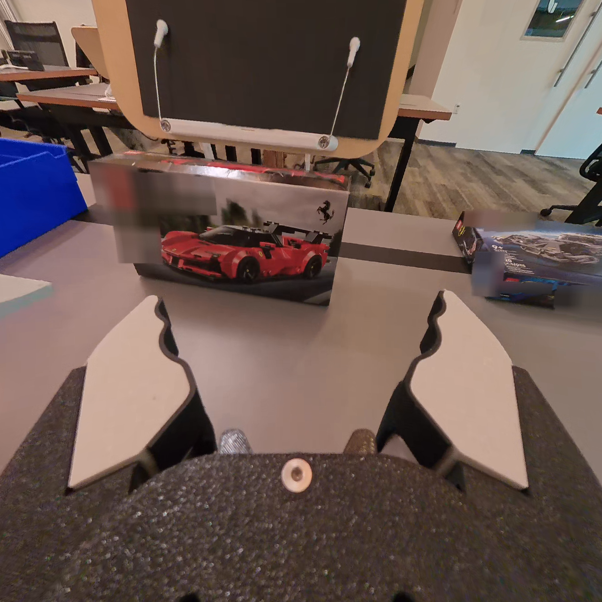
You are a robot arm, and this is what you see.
From the camera, how far is pixel (378, 201)?
=> 88.9 inches
If I'm looking through this camera, how far away is pixel (297, 356)?
=> 10.6 inches
Give me the direct distance from pixel (378, 201) to pixel (556, 91).
=> 130.0 inches
Between pixel (490, 382) and pixel (598, 466), which is at greater depth?
=> Pixel (598, 466)
Which one is farther, camera-wise: pixel (105, 39) or pixel (553, 116)?
=> Pixel (553, 116)
Looking at this photo, what's the depth of pixel (556, 91)?
=> 127.6 inches
Calculate the distance from pixel (297, 356) to pixel (598, 466).
=> 10.5 inches
